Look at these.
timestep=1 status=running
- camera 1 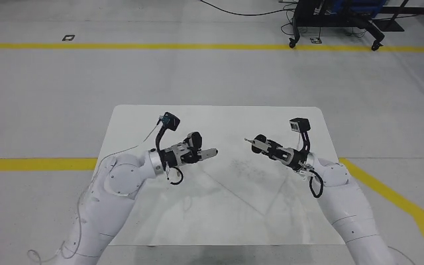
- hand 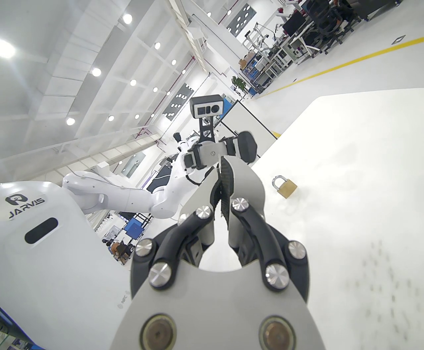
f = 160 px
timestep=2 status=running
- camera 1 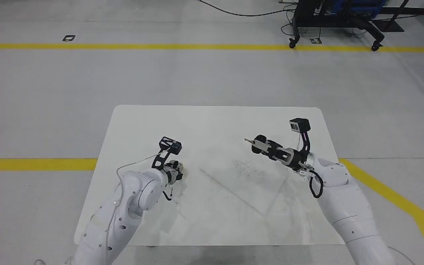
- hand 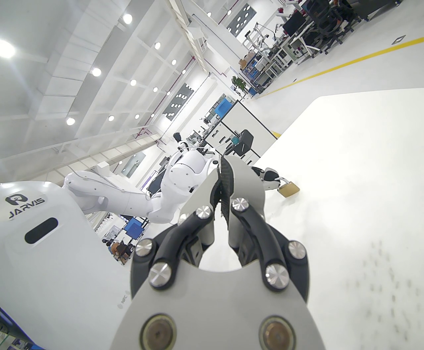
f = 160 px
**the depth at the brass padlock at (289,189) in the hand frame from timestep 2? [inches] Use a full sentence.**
Measured from the camera, the brass padlock at (289,189) in the hand frame from timestep 2 is 15.9in away.

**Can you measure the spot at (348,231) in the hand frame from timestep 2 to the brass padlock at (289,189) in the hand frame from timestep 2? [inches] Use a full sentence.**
The real-world distance between the spot at (348,231) in the hand frame from timestep 2 and the brass padlock at (289,189) in the hand frame from timestep 2 is approximately 6.7in.

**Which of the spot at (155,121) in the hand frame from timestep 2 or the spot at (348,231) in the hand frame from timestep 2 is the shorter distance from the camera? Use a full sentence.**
In the depth comparison of the spot at (155,121) in the hand frame from timestep 2 and the spot at (348,231) in the hand frame from timestep 2, the closer one is the spot at (348,231) in the hand frame from timestep 2.

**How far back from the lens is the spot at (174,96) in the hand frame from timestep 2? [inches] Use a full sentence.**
The picture puts the spot at (174,96) in the hand frame from timestep 2 at a depth of 269.7in.

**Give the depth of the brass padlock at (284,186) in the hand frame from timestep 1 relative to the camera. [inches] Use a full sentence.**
The camera sees the brass padlock at (284,186) in the hand frame from timestep 1 at a depth of 15.9in.

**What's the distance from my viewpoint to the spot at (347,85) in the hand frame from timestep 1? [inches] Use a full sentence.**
The spot at (347,85) in the hand frame from timestep 1 appears at a camera distance of 72.0in.

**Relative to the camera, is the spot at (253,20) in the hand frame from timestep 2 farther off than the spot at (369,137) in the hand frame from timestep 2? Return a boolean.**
True

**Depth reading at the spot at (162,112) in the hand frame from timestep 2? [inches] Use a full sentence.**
From where the picture was taken, the spot at (162,112) in the hand frame from timestep 2 is about 277.9in away.

